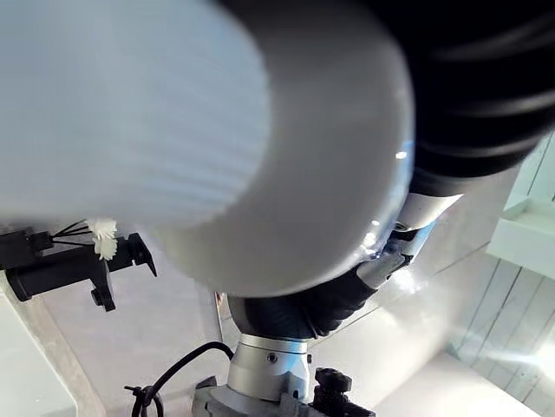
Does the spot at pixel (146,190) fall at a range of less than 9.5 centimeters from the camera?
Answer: yes
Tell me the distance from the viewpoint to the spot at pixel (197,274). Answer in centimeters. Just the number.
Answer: 10.5
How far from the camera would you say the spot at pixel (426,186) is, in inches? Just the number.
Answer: 6.1
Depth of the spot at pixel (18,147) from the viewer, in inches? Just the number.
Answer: 1.5
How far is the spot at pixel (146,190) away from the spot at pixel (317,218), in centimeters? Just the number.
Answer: 3.9
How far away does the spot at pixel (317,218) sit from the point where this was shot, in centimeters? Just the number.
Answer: 6.7
